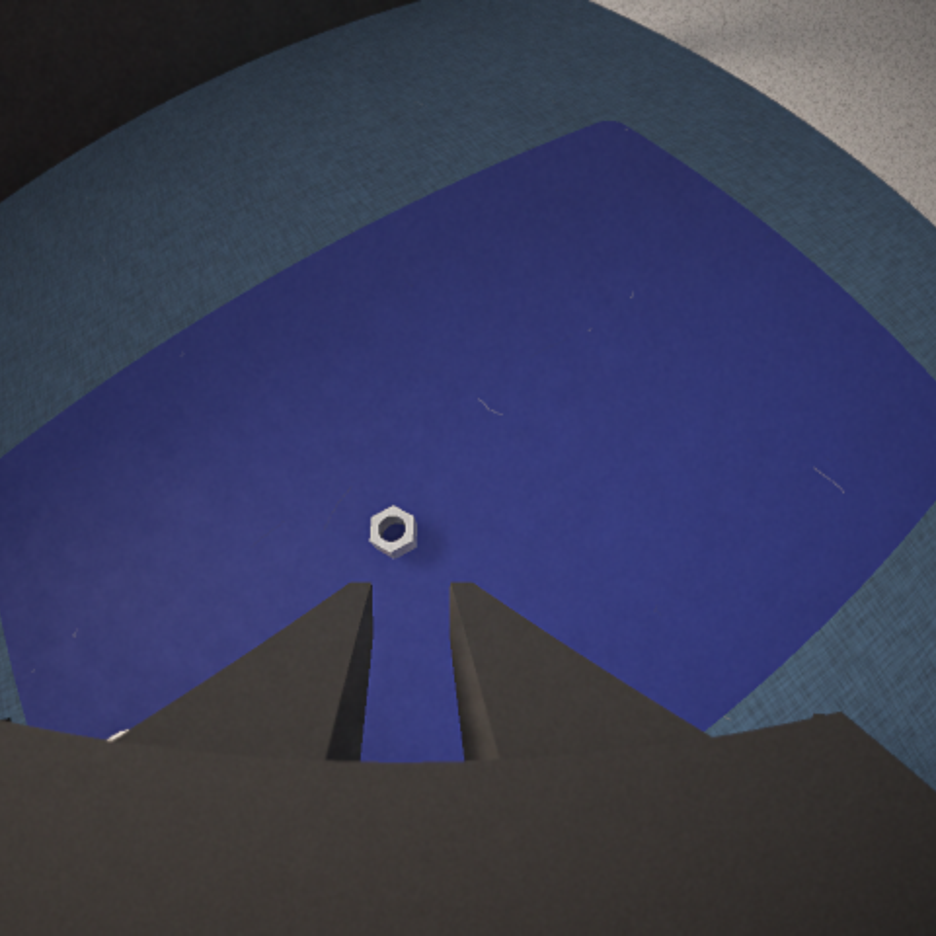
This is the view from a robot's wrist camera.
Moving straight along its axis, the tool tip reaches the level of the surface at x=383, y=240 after 8.9 inches.
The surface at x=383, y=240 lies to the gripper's left.
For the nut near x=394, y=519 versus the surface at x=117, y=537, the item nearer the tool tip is the nut near x=394, y=519.
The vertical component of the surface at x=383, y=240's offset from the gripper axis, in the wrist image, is 6.0 inches up.
